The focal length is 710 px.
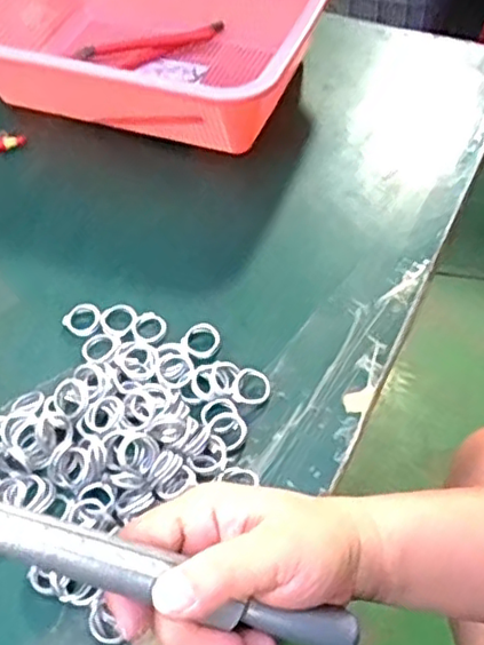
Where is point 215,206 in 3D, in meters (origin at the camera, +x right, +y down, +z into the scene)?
(-0.018, -0.081, 0.503)

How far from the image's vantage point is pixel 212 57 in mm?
610

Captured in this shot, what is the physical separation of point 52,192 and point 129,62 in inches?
5.63

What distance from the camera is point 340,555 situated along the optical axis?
0.291 m

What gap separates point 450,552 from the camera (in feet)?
1.017

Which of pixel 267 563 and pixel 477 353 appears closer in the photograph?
pixel 267 563

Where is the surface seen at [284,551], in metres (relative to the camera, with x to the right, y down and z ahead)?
(0.017, 0.091, 0.274)

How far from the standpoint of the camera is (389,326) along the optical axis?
1.405 feet

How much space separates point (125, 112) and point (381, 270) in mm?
220

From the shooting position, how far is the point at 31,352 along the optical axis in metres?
0.445

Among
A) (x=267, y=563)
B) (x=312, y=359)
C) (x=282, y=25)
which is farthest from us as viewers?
(x=282, y=25)

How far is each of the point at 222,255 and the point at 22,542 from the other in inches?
10.25

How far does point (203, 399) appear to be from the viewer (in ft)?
1.320

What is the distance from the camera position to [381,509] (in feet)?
1.052

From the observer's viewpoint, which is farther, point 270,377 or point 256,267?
point 256,267

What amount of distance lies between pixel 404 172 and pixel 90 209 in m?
0.229

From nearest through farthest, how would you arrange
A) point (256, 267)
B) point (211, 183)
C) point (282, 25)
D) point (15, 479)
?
point (15, 479) → point (256, 267) → point (211, 183) → point (282, 25)

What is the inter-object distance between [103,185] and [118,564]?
318 millimetres

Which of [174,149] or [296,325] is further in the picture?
[174,149]

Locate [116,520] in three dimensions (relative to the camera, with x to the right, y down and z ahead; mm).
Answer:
(-64, 101, 356)

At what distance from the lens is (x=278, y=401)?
15.85 inches

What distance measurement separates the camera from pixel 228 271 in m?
0.468

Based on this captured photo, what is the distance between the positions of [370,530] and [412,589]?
0.122 ft
